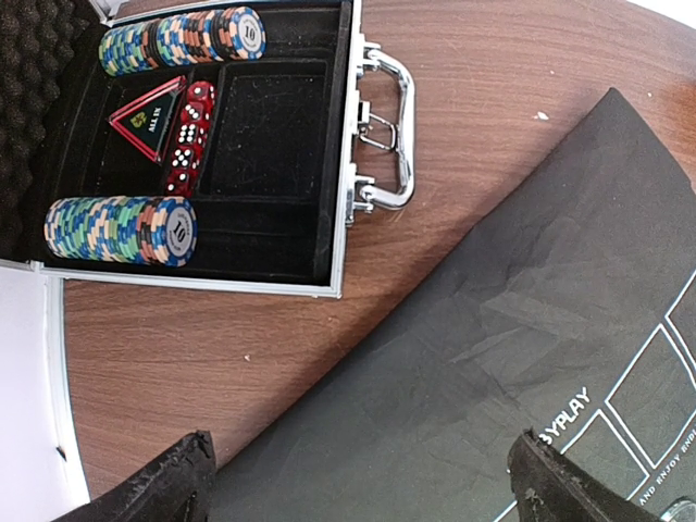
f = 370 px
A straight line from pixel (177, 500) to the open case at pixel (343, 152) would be 6.7 in long.
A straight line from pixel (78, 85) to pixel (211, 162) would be 5.0 in long.
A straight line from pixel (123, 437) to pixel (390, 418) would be 7.3 in long.
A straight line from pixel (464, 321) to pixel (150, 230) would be 7.0 in long.
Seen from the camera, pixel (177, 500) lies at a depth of 2.8 in.
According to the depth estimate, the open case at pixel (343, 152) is 7.3 in from the camera.
